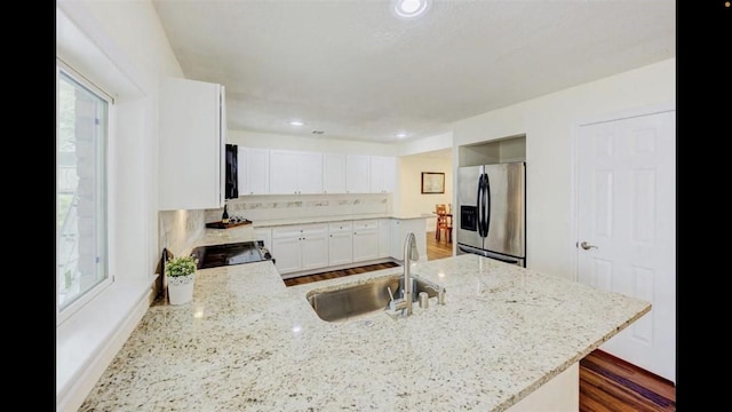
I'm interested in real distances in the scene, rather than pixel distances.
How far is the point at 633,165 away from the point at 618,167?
93mm

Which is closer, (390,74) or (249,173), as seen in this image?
(390,74)

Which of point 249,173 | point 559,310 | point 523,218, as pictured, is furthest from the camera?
point 249,173

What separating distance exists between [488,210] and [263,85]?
8.63 ft

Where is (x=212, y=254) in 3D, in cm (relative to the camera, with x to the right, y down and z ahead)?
(-122, 39, 232)

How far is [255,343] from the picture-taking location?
3.24ft

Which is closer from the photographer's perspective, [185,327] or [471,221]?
[185,327]

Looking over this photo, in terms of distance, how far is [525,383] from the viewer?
0.81m

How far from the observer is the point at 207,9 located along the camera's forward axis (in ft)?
4.73

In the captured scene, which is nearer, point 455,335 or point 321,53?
point 455,335

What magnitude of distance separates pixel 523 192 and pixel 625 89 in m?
1.13

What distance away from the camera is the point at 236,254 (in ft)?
7.63

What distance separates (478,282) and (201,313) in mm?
1391

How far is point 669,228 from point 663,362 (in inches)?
38.4

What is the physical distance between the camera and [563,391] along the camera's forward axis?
133 centimetres

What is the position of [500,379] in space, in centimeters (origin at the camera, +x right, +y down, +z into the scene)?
(38, 49, 83)

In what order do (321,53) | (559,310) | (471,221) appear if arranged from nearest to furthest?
(559,310) < (321,53) < (471,221)

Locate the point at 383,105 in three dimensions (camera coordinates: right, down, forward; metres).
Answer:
(0.19, -1.05, 3.06)

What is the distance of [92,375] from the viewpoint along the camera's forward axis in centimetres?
78

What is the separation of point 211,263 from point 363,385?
1636 mm

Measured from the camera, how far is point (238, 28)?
5.26 feet

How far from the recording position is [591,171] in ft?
8.11

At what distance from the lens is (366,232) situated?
5.07 metres
